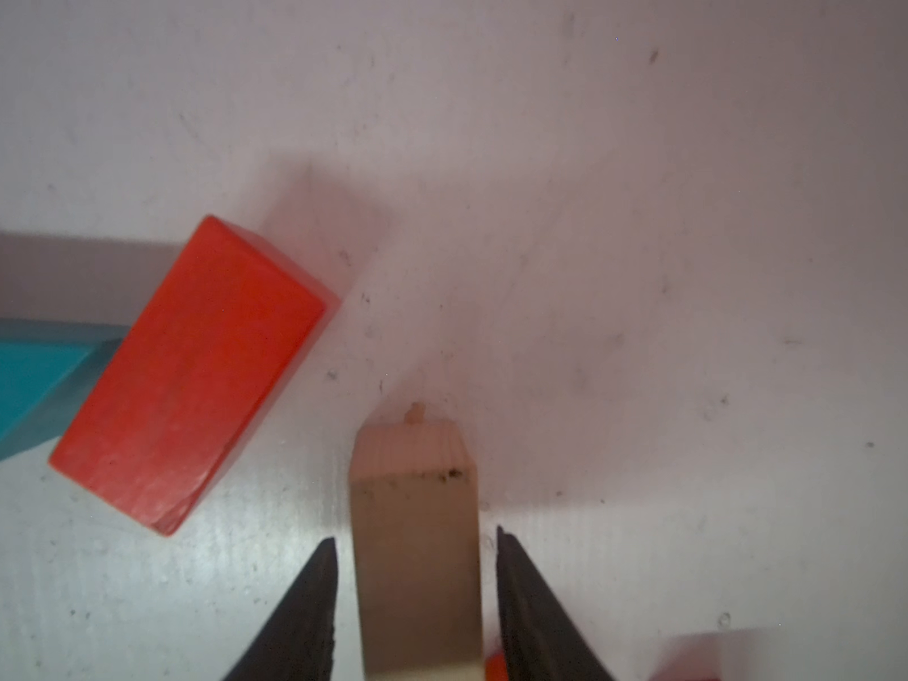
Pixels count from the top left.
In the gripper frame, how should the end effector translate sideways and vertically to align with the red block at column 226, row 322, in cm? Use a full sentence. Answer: Aligning the claw with the red block at column 226, row 322 in the end effector's frame takes 4.1 cm to the left and 5.6 cm up.
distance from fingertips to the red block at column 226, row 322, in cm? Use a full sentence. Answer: From the fingertips, the distance to the red block at column 226, row 322 comes to 7.0 cm.
